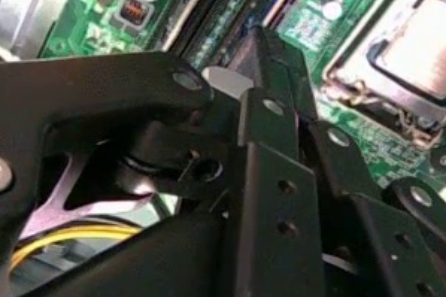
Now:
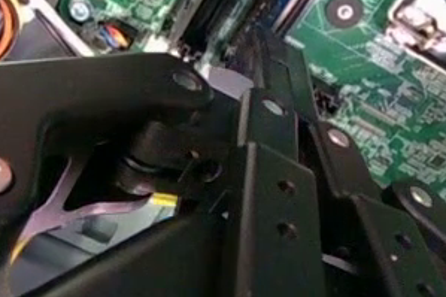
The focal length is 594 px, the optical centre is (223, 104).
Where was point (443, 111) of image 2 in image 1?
[377, 154]
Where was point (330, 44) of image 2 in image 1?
hidden
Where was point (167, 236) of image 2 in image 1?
on the gripper
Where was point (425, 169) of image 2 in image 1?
hidden
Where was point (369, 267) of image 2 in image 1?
on the gripper
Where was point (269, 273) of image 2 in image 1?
on the gripper
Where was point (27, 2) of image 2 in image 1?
hidden
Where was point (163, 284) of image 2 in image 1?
on the gripper
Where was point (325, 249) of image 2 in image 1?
on the gripper
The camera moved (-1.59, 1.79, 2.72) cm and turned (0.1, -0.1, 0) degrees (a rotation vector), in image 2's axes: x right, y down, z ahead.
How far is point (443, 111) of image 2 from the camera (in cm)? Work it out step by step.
Match in image 1: (377, 154)
Lens distortion: small
With the camera's turn undone = (377, 154) rotated by (-0.1, 0.1, 0) degrees = (378, 155)
Shift in x = 378 - 443 = -65 px
Pixels from centre = 378 - 223 = 155 px
Depth = (focal length * move right - pixels from centre * move ahead) / shift = (594 * (-1.59) - 155 * 2.72) / (-65) = (-944.46 - 421.6) / (-65) = -1366.06 / (-65) = 21.0 cm
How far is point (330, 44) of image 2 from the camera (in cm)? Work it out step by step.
Match in image 1: hidden, so can't triangulate
Depth ≈ 19.5 cm
